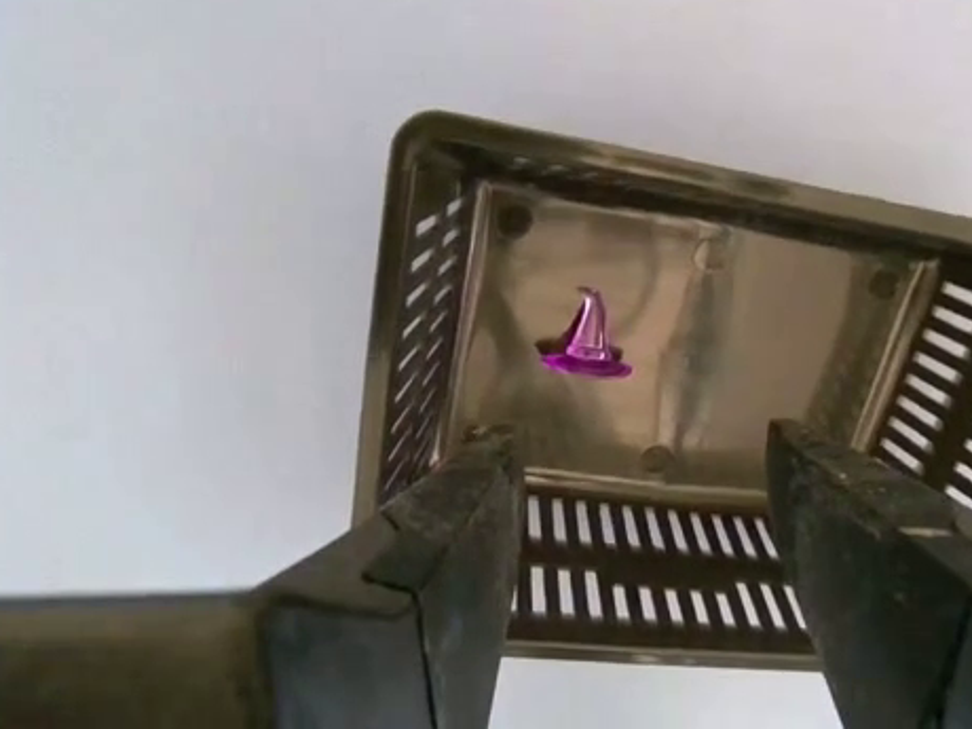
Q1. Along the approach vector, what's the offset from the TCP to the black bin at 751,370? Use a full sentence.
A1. The forward distance from the fingertips along the approach axis to the black bin at 751,370 is 3.1 inches.

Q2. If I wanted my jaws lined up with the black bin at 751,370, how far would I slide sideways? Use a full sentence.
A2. The sideways correction needed to align the end effector with the black bin at 751,370 is 1.4 inches to the right.

